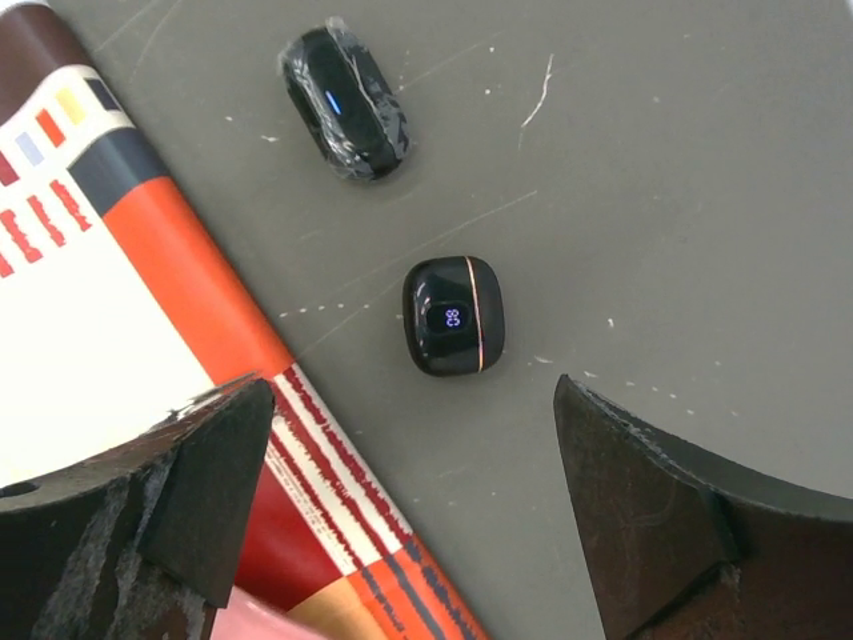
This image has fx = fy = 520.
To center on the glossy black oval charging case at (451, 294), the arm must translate right.
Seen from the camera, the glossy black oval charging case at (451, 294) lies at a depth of 8.9 inches.
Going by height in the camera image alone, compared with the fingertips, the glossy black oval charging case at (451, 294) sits higher.
